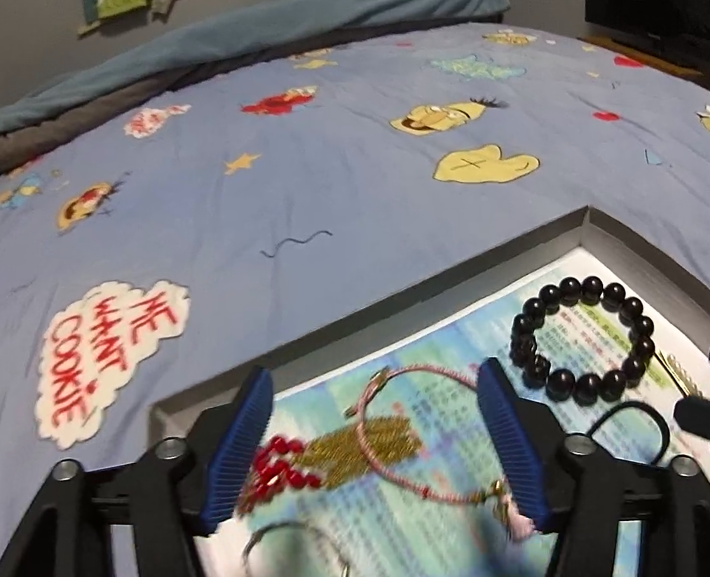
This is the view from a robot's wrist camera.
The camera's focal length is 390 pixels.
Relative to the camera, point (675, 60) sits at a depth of 862 mm.
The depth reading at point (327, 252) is 288 mm.
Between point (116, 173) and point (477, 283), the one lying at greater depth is point (116, 173).
